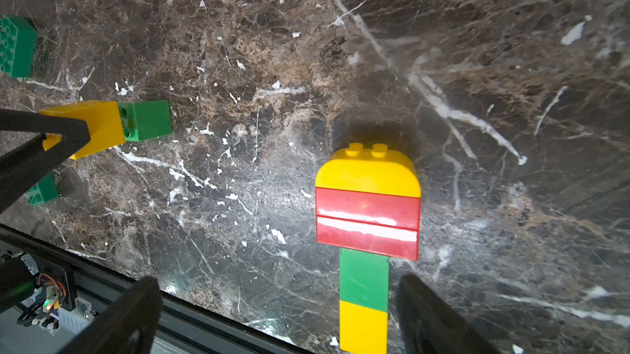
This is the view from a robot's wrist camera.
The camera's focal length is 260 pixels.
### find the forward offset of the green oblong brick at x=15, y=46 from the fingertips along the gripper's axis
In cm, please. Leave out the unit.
26.4

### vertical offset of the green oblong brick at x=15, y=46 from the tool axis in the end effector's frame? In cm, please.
up: 4.0

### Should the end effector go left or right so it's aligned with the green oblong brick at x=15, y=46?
left

